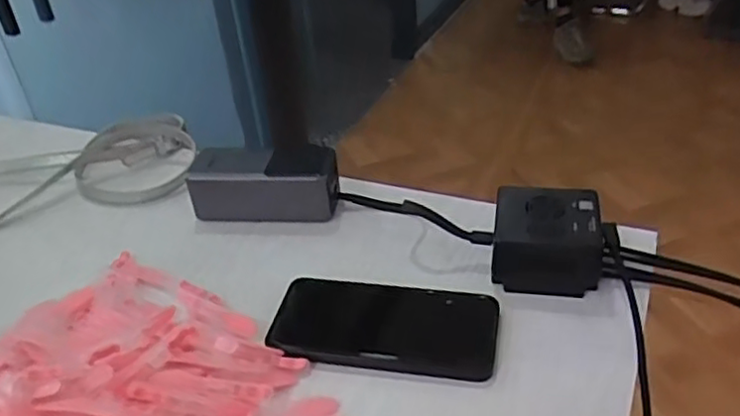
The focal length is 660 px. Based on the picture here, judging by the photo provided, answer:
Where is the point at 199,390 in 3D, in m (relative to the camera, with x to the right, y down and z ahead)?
(-0.108, 0.116, 0.423)

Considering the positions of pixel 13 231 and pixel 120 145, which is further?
pixel 120 145

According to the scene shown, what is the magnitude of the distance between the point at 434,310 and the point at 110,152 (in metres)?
0.401

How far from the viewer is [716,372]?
1.448m

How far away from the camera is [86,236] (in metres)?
0.617

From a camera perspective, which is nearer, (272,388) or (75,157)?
(272,388)

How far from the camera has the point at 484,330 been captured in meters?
0.475

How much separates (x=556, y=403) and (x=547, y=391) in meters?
0.010

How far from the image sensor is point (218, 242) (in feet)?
1.943

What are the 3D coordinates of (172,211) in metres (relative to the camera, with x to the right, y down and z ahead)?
(-0.185, 0.003, 0.621)

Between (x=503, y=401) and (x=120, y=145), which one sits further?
(x=120, y=145)

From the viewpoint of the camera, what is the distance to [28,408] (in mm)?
406

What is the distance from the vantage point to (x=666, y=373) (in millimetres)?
1441

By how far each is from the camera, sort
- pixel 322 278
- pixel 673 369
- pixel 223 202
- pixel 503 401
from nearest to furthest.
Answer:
pixel 503 401 < pixel 322 278 < pixel 223 202 < pixel 673 369

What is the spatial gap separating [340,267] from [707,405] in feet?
4.117

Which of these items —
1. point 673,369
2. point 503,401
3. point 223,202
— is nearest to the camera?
point 503,401

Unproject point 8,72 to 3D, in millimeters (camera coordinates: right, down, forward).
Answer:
(-1323, -496, 2431)

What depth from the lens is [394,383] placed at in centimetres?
44.0

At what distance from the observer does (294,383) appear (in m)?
0.444

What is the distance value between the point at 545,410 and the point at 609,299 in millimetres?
116

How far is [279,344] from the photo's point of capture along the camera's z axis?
1.523 feet

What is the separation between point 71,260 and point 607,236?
0.462 metres

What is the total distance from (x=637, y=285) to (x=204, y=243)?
364 mm
